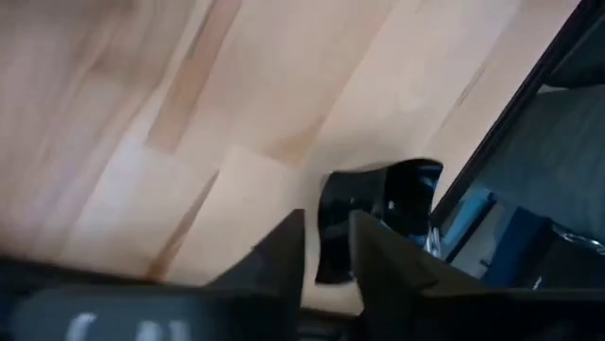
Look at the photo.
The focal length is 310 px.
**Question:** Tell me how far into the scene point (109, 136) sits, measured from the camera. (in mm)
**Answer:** 147

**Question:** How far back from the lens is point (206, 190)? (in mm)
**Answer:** 176

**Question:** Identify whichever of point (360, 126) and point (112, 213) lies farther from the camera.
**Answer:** point (360, 126)

